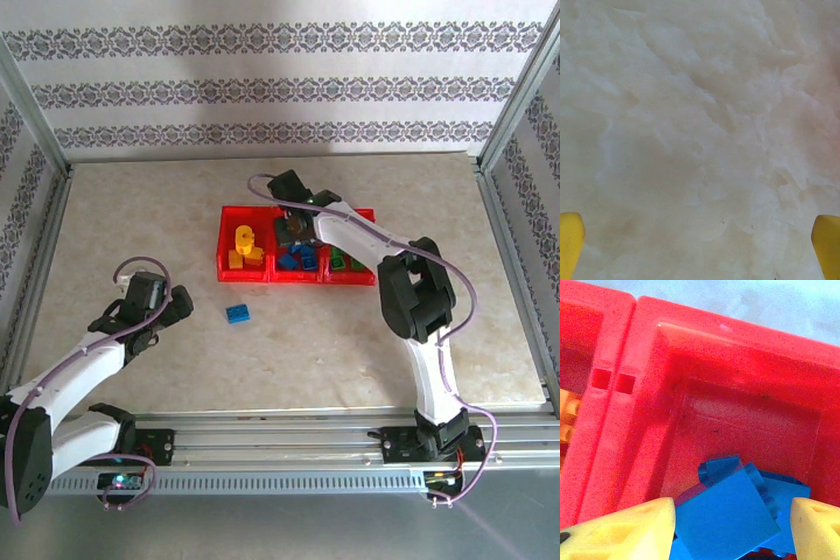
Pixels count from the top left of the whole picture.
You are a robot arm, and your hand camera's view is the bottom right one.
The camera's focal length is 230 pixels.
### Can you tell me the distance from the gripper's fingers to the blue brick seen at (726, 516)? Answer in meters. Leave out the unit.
0.005

